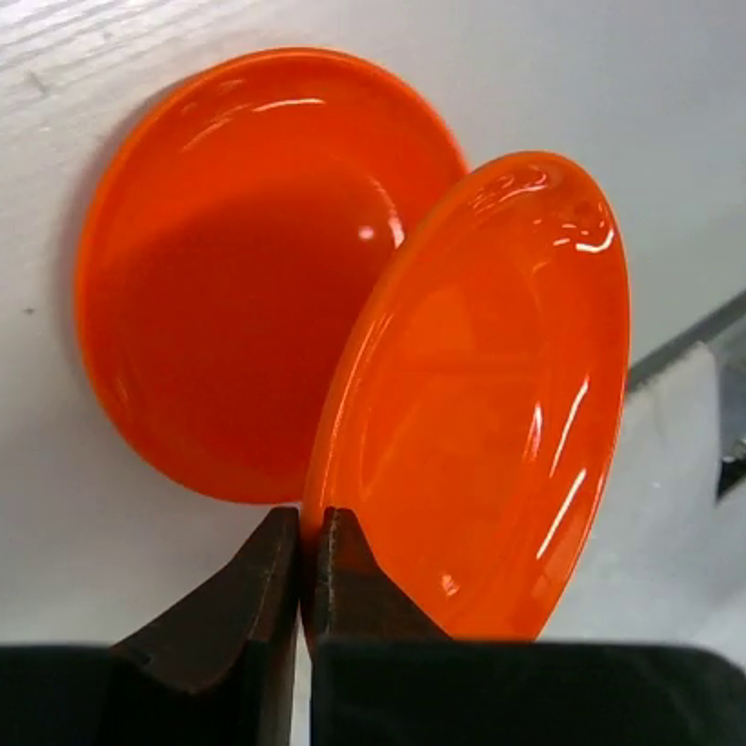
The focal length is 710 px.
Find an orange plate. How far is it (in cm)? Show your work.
Pixel: (253, 208)
Edges: (140, 454), (344, 55)
Apparent span = √((344 - 140)² + (454 - 55)²) = 448 px
Physical span ≈ 14.0 cm
Distance = focal length · physical span / apparent span = 710 · 14.0 / 448 = 22.2 cm
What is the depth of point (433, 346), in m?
0.182
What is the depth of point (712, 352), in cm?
38.6
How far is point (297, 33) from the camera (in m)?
0.216
